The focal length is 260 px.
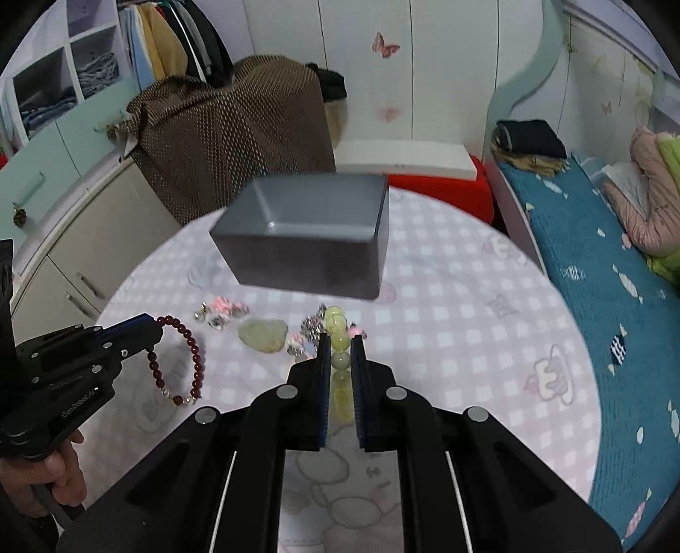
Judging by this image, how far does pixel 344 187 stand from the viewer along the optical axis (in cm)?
24.4

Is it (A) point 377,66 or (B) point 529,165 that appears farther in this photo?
(A) point 377,66

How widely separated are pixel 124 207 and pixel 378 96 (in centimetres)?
114.1

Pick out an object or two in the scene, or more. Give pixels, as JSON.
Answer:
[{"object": "pale yellow bead bracelet", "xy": [340, 340]}, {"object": "teal cover", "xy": [596, 297]}]

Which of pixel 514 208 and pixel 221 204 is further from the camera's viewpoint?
pixel 514 208

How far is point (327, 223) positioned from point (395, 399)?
23.4 centimetres

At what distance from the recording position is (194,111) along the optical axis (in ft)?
1.637

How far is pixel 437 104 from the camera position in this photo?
982 millimetres

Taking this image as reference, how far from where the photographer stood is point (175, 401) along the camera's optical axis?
173mm

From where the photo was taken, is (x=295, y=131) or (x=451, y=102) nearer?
(x=295, y=131)

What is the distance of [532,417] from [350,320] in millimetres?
167

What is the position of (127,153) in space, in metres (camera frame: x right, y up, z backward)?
(-0.693, 0.402, -0.580)

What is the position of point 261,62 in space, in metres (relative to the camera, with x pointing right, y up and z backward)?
(-0.307, 0.843, -0.751)

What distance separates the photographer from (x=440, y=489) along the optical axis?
41 millimetres

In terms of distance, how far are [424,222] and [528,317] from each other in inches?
5.89

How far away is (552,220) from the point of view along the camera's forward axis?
63.9 cm

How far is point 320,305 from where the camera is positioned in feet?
0.739

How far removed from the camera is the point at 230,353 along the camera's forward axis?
8.01 inches
